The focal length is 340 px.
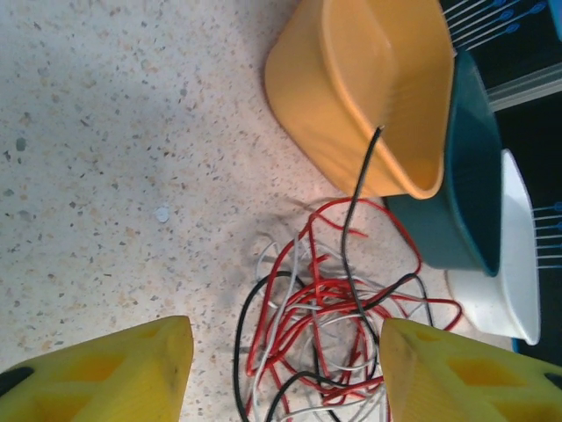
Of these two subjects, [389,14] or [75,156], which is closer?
[75,156]

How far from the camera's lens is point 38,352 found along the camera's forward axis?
0.13 metres

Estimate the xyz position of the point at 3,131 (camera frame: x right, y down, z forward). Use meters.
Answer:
(-0.107, -0.030, 0.130)

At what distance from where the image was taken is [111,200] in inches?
6.07

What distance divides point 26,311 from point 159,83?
122 mm

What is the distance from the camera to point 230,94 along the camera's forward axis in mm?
215

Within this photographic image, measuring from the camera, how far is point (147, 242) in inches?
6.42

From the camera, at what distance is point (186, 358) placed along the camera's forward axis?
0.296 feet

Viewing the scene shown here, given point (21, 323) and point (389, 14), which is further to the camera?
point (389, 14)

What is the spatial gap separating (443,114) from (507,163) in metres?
0.26

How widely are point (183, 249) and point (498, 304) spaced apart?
1.182 feet

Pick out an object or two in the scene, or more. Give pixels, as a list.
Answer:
- black strand (355, 203)

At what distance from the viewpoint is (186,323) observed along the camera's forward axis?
0.09 metres

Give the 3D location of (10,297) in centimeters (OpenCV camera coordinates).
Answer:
(-9.9, 3.2, 12.4)

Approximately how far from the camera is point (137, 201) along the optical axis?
16.2 centimetres

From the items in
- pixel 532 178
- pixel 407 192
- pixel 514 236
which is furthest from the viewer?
pixel 532 178

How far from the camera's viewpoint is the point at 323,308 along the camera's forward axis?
0.22 metres

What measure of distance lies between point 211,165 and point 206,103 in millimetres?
38
